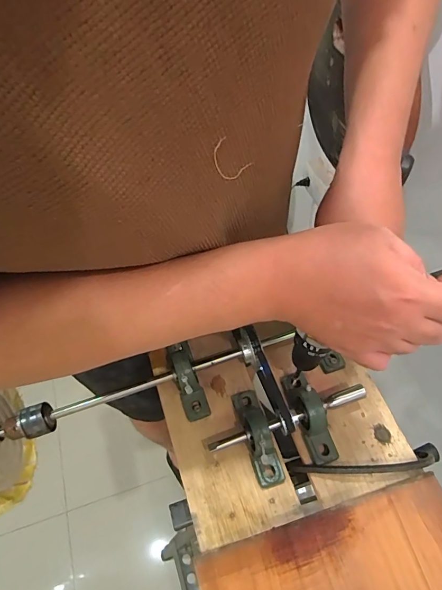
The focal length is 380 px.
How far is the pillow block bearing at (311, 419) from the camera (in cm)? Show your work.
Edge pixels: (293, 373), (329, 463)
Actual size ≈ 12.2 cm
Apparent size = √((329 - 293)² + (463 - 373)²) = 97 px
Distance from the camera = focal length × actual size / apparent size = 380 × 12.2 / 97 = 47.8 cm
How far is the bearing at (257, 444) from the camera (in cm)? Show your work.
Edge pixels: (244, 390), (274, 486)
Actual size ≈ 12.5 cm
Apparent size = √((274 - 244)² + (486 - 390)²) = 101 px
Distance from the camera = focal length × actual size / apparent size = 380 × 12.5 / 101 = 47.0 cm
